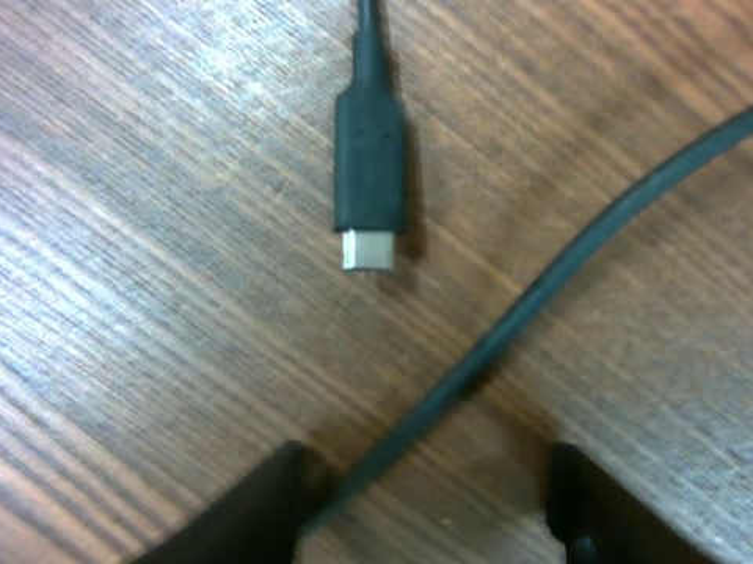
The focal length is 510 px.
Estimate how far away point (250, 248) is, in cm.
9.4
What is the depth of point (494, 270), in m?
0.094
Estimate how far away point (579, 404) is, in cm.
9.7
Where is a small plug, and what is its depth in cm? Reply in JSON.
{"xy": [371, 209], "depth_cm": 8.3}
